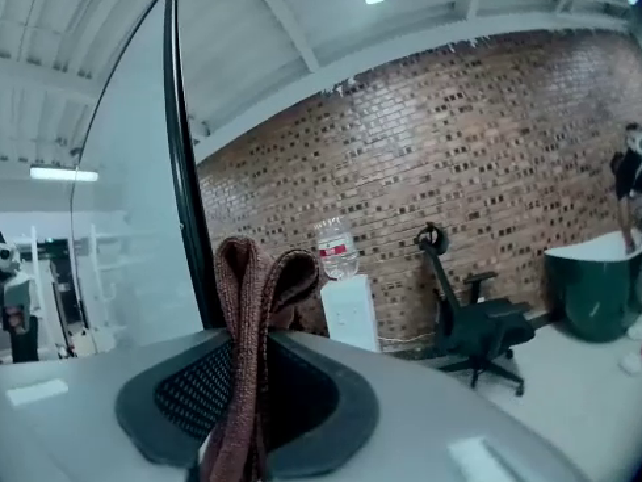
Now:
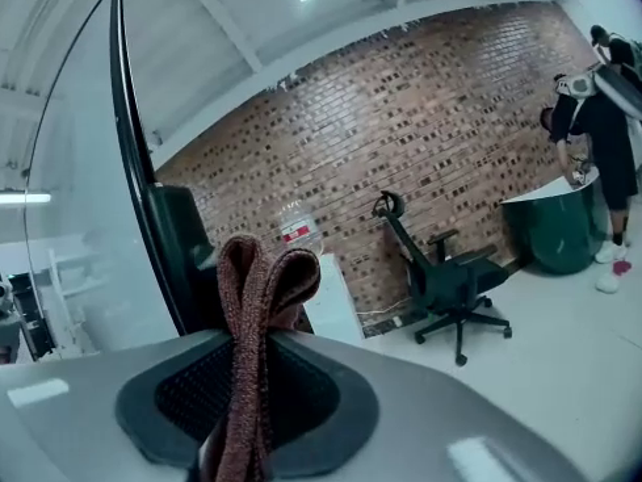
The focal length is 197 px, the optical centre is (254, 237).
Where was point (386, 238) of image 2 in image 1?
[423, 268]
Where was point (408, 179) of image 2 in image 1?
[457, 210]
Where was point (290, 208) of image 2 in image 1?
[331, 222]
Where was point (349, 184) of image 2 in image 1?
[395, 206]
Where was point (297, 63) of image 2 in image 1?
[357, 68]
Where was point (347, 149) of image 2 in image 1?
[398, 167]
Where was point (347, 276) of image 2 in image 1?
[376, 299]
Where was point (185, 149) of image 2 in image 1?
[233, 143]
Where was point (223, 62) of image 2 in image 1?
[280, 58]
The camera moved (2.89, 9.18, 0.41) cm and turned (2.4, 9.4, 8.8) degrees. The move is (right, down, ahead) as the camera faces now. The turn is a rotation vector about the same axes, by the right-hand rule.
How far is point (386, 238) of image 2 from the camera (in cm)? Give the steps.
Same point in image 1: (423, 268)
Lens distortion: too large to triangulate
Estimated depth ≈ 130.3 cm
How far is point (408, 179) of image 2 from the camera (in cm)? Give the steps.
Same point in image 1: (457, 210)
Lens distortion: too large to triangulate
Estimated depth ≈ 119.6 cm
